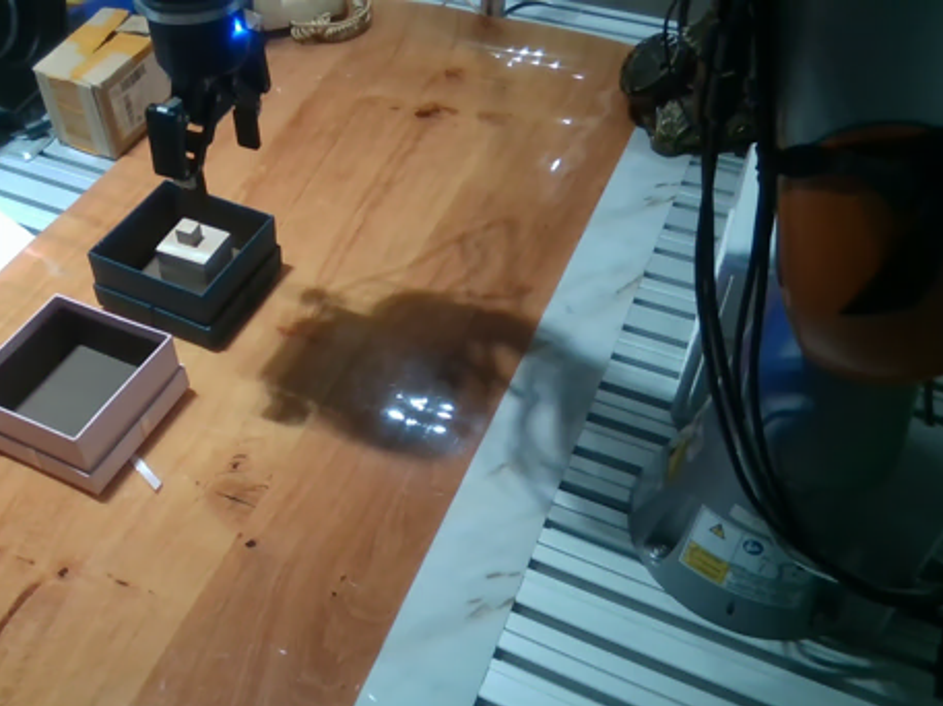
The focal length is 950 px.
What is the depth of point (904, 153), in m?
0.459
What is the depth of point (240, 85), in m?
0.780
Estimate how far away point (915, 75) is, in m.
0.447
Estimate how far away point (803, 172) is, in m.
0.492
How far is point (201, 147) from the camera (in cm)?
76.8
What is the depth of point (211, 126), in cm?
76.4
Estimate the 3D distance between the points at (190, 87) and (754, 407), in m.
0.482
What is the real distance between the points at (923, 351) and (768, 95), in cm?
15.6
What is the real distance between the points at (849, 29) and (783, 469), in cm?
31.8
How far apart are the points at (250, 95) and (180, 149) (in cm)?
9.9
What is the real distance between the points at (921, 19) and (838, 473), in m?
0.323
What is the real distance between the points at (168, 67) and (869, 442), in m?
0.575
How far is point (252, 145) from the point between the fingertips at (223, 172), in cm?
4.3
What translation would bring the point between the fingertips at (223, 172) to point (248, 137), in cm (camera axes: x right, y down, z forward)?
2.0, -3.5, 1.6
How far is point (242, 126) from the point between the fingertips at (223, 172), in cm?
4.7
